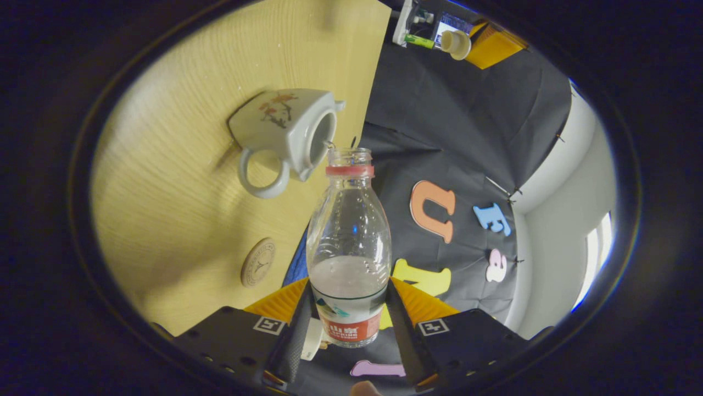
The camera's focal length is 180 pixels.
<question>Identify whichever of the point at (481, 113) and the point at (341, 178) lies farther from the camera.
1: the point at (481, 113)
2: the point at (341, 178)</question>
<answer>1</answer>
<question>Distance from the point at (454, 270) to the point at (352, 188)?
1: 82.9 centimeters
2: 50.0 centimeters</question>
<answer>1</answer>
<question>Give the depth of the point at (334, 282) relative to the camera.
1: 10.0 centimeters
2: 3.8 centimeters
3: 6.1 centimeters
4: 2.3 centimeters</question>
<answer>1</answer>
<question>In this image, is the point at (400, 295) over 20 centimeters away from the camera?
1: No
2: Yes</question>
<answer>1</answer>
